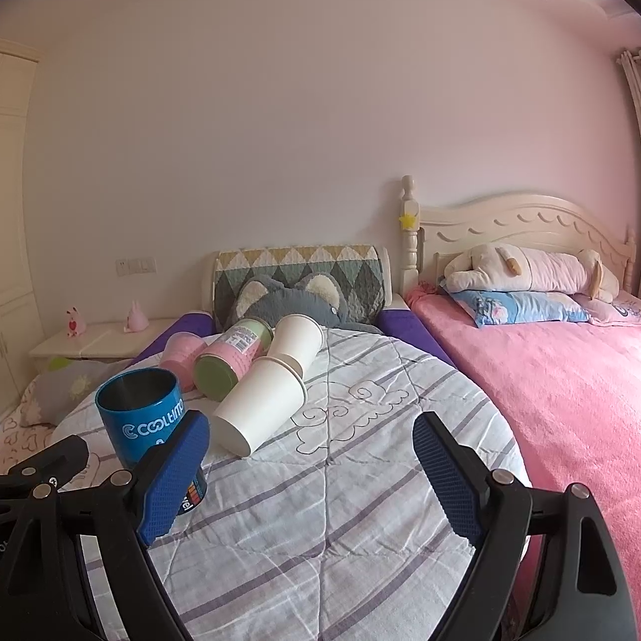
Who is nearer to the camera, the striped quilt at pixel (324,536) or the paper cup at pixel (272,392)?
striped quilt
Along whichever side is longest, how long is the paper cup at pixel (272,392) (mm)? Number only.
104
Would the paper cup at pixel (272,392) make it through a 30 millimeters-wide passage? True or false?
false
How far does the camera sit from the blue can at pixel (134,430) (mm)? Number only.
167
